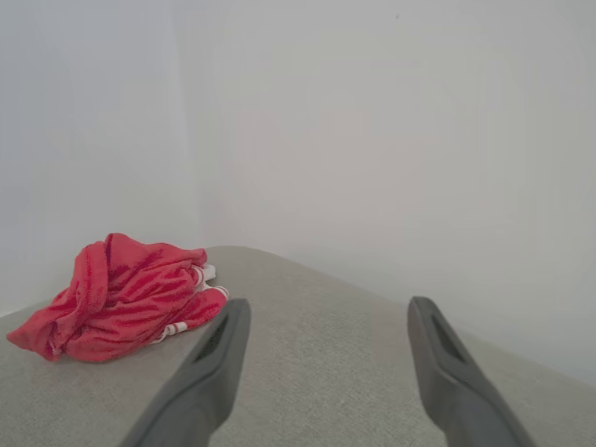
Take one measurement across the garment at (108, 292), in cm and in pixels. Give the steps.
True size: about 11.0 cm
Opposite edges: (90, 244), (131, 352)
Size in the image = sqrt((131 - 90)^2 + (352 - 244)^2) = 116 px
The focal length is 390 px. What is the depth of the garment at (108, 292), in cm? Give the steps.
Depth = focal length * true size / size in the image = 390 * 11.0 / 116 = 37.0 cm
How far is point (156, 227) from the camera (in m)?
1.009
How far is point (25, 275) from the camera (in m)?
0.825
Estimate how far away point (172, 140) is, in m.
0.963
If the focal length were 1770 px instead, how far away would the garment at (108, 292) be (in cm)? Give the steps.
Depth = focal length * true size / size in the image = 1770 * 11.0 / 116 = 167.8 cm
